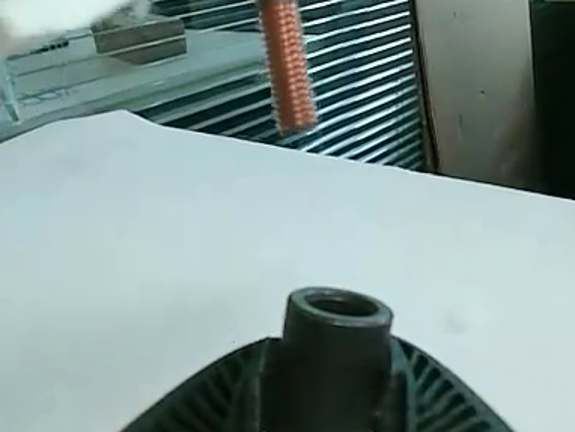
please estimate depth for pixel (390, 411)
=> 115 millimeters.
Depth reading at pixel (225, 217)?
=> 490 millimeters.
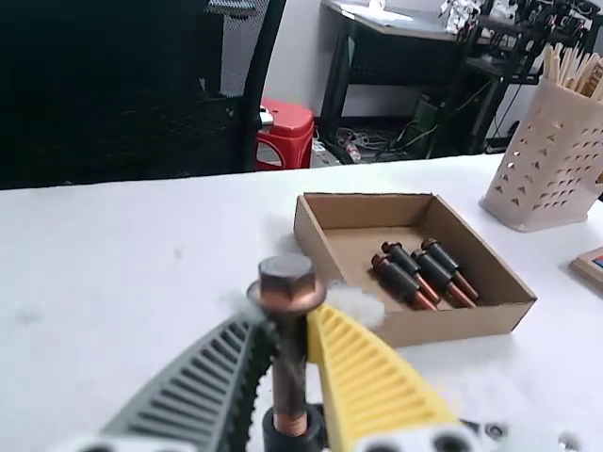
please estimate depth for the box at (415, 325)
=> 307 millimeters.
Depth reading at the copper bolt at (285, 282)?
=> 112 millimeters.
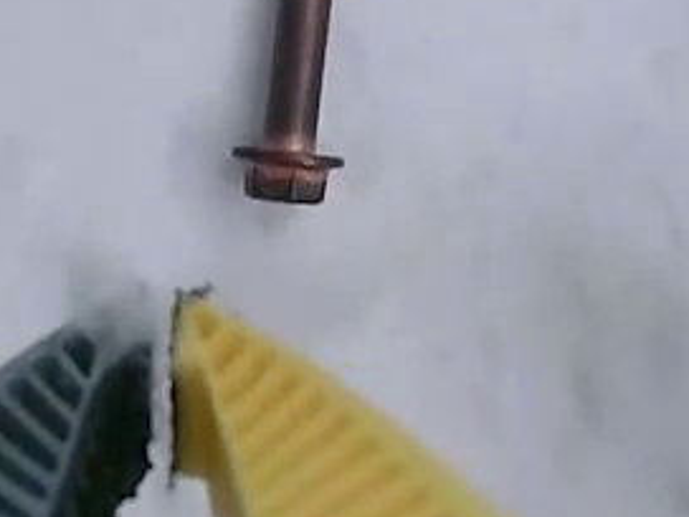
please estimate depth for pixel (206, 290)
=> 221 millimeters.
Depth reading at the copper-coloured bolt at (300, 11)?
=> 206 millimeters.
